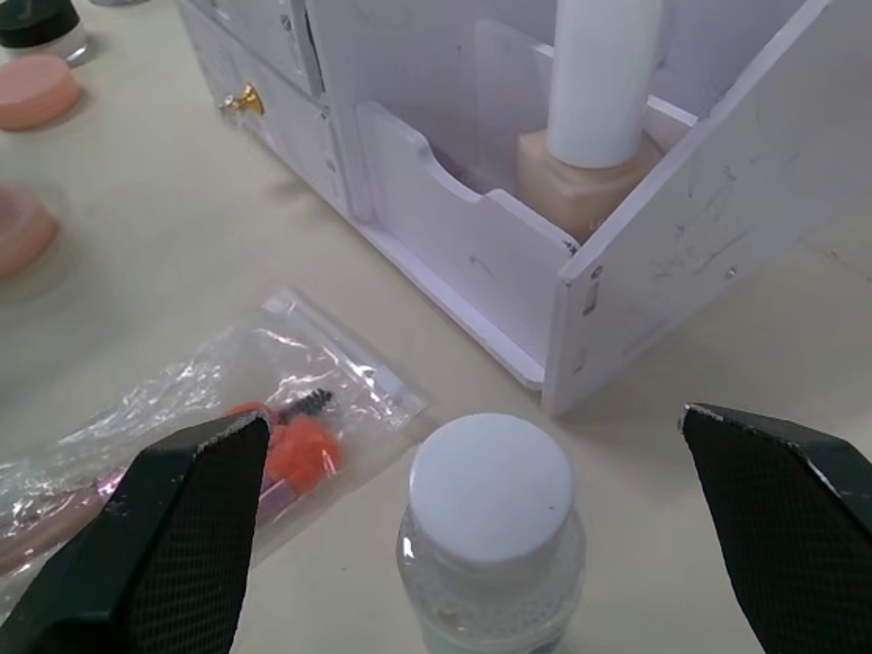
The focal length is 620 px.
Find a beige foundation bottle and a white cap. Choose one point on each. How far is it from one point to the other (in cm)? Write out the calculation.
Beige foundation bottle: at (581, 165), depth ≈ 15.8 cm
White cap: at (493, 485), depth ≈ 8.6 cm
Gap in the image plane ≈ 7.6 cm
Depth gap = 15.8 − 8.6 = 7.2 cm
Distance = √(gap in the image plane² + depth gap²) = √(7.6² + 7.2²) = 10.5 cm
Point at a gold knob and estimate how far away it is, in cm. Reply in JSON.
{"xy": [250, 101], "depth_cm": 27.4}
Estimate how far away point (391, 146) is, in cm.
19.8
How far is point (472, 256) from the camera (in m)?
0.192
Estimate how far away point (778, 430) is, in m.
0.079
